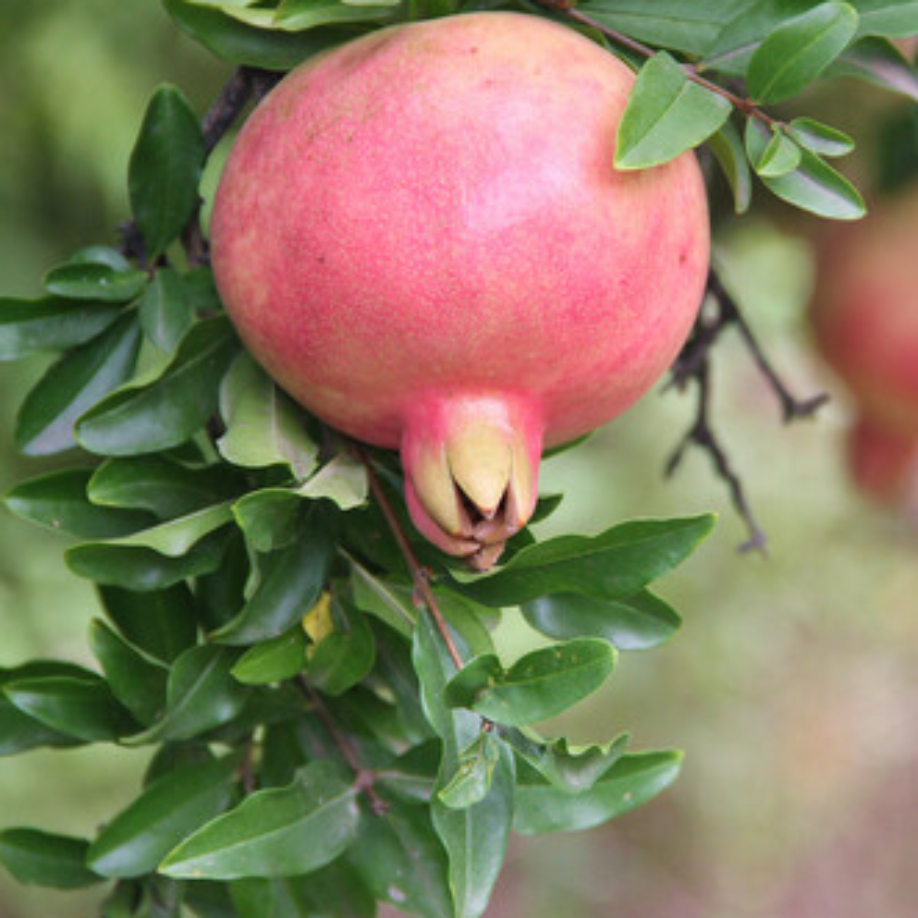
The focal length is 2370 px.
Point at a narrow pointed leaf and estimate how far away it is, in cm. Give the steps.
Position in the image: (594, 561)
Edge pixels: (464, 592), (714, 525)
Size in the image = √((714 − 464)² + (592 − 525)²) = 259 px
True size ≈ 4.8 cm
Distance = focal length × true size ÷ size in the image = 2370 × 4.8 ÷ 259 = 43.9 cm
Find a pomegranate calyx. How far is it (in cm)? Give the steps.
Position in the image: (472, 475)
Edge pixels: (467, 561), (478, 397)
Size in the image = √((478 − 467)² + (561 − 397)²) = 164 px
True size ≈ 3.0 cm
Distance = focal length × true size ÷ size in the image = 2370 × 3.0 ÷ 164 = 43.4 cm
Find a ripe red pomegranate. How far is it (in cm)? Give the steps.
Position in the image: (456, 253)
Edge pixels: (378, 31), (533, 503)
Size in the image = √((533 − 378)² + (503 − 31)²) = 497 px
True size ≈ 8.9 cm
Distance = focal length × true size ÷ size in the image = 2370 × 8.9 ÷ 497 = 42.4 cm
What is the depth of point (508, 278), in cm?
41.6
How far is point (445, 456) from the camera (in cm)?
42.5
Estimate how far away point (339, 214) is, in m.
0.419
